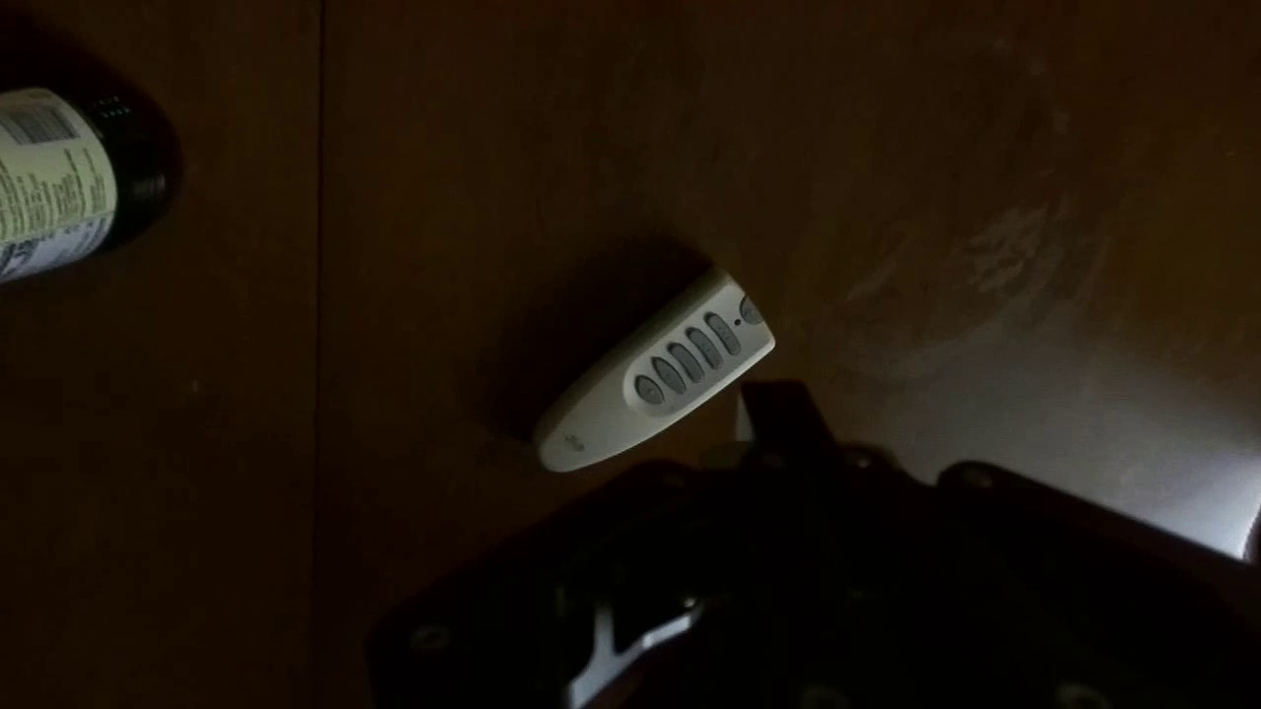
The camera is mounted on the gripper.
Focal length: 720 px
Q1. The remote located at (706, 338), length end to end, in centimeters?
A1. 13.8cm

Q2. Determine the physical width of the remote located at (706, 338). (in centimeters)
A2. 5.0cm

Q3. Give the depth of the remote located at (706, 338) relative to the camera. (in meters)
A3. 0.355m

